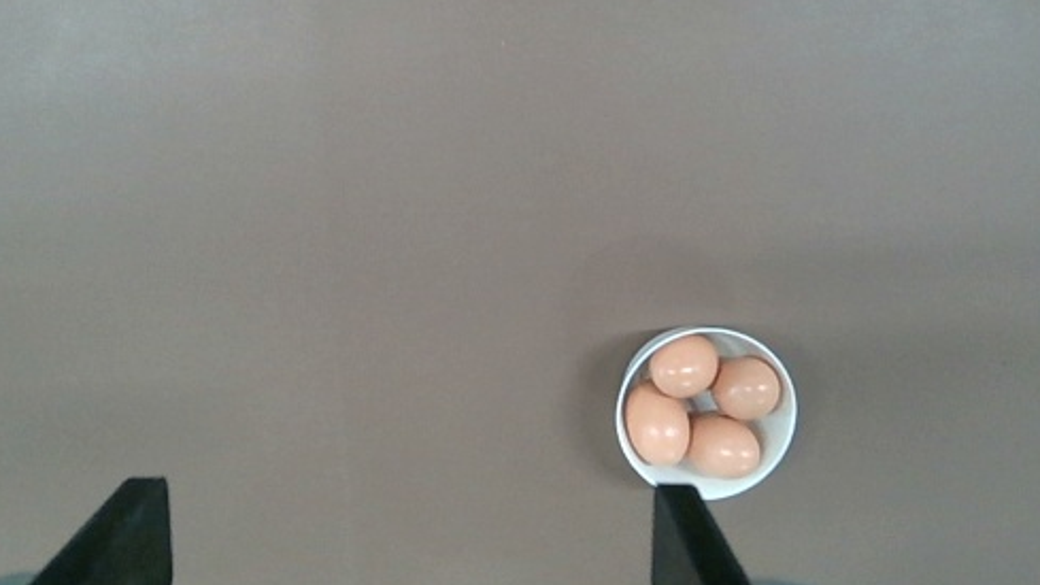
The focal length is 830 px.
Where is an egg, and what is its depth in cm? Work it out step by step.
Pixel: (653, 415)
Opposite edges: (658, 390), (658, 464)
Size in the image = 464 - 390 = 74 px
True size ~ 4.8 cm
Distance = focal length * true size / size in the image = 830 * 4.8 / 74 = 53.8 cm
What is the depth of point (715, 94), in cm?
55.8
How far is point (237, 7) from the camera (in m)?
0.56
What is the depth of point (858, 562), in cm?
59.4
